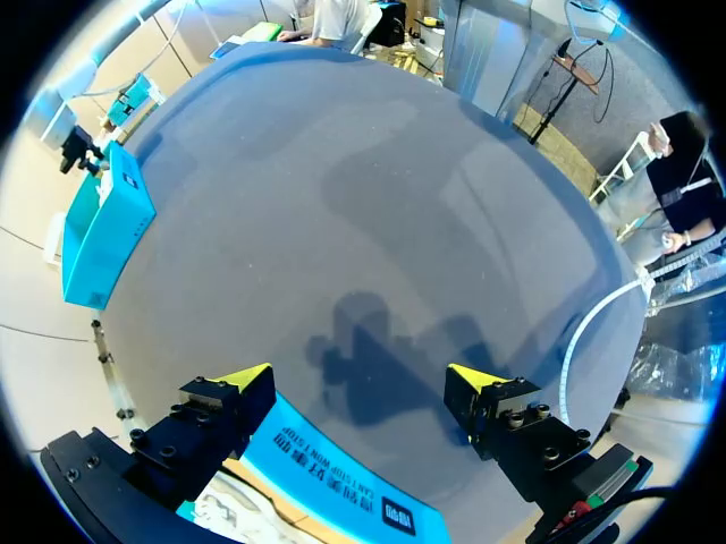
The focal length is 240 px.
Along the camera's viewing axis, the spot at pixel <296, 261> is 320 millimetres out.
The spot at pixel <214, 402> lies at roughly 61 millimetres from the camera.
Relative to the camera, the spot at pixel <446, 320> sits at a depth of 292 millimetres.
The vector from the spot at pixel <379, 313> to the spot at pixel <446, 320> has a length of 87 millimetres.
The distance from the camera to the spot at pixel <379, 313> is 299 millimetres.
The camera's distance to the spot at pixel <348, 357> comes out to 289 millimetres.
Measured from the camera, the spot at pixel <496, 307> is 291 millimetres away.
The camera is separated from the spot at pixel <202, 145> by 395 millimetres.
